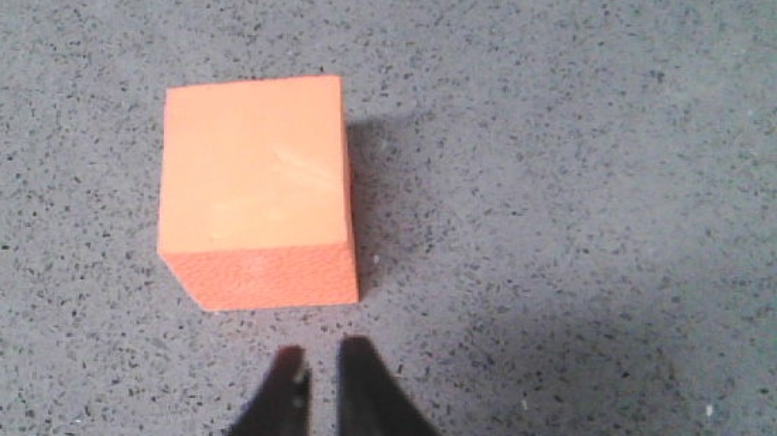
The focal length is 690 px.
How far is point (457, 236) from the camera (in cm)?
27.2
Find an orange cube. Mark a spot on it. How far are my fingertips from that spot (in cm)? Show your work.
Where the fingertips would meet: pixel (338, 395), depth ≈ 11.7 cm
Orange cube: pixel (254, 208), depth ≈ 21.6 cm
Ahead = object depth - fingertip depth = 21.6 - 11.7 = 9.9 cm
Right of the fingertips ≈ -2.3 cm
Down from the fingertips ≈ -3.1 cm
Distance = √(ahead² + right² + down²) = √(9.9² + (-2.3)² + (-3.1)²) = 10.6 cm
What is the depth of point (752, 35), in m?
0.303
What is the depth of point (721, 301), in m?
0.252
